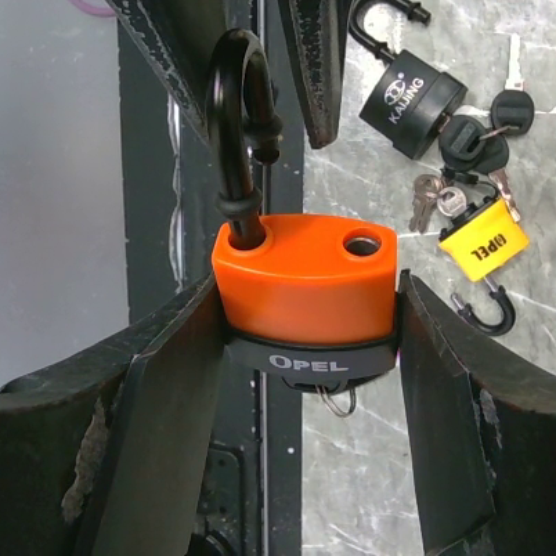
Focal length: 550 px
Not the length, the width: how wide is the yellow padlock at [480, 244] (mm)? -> 43 mm, roughly.
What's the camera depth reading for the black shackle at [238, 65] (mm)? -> It's roughly 103 mm from the lens.
